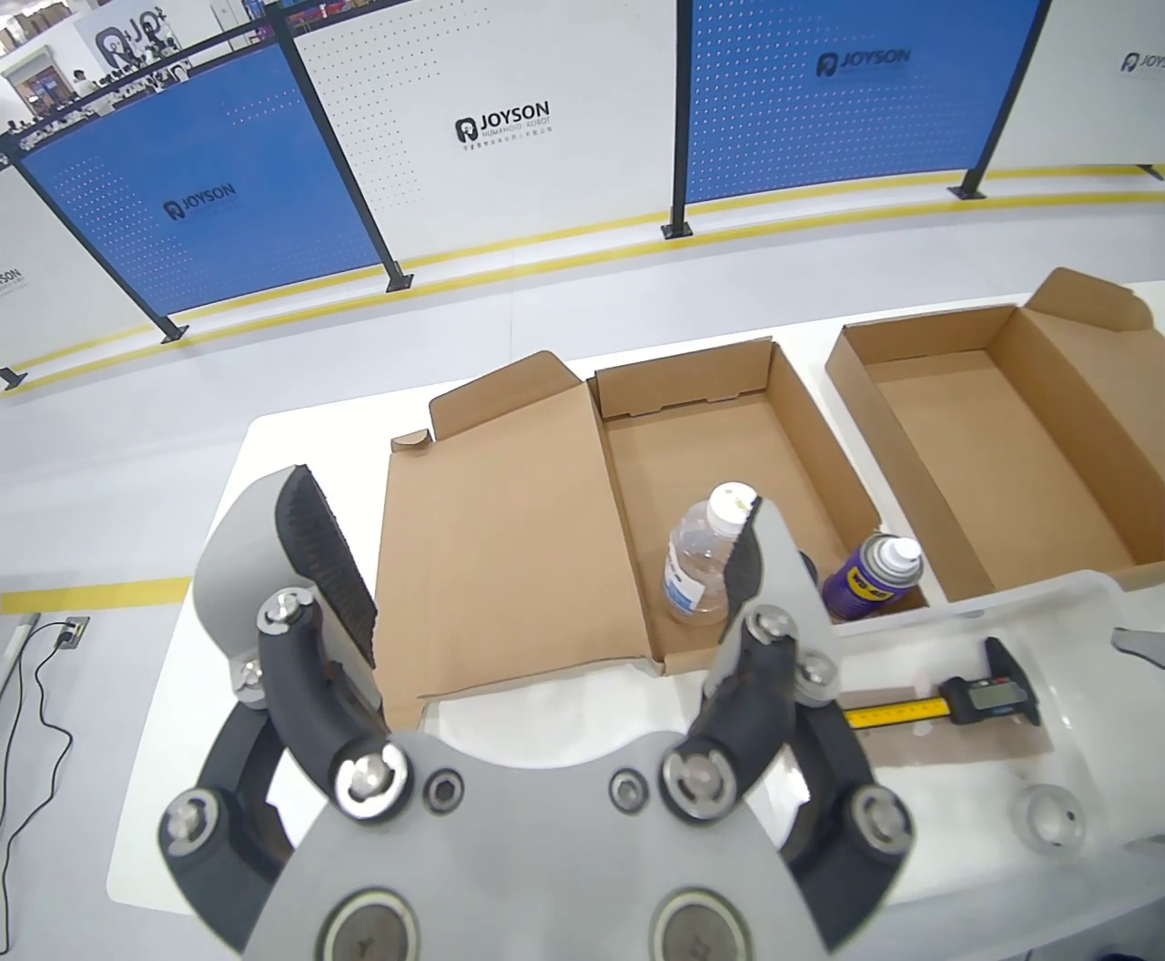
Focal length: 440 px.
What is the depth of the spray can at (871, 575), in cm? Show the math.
Real size ≈ 4.7 cm
Endpoints: (851, 553), (896, 602)
Apparent size = √((896 − 851)² + (602 − 553)²) = 67 px
Depth = focal length × real size / apparent size = 440 × 4.7 / 67 = 30.9 cm
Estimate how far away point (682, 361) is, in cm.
49.5
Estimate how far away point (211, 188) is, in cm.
191.0
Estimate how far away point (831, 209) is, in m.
2.103
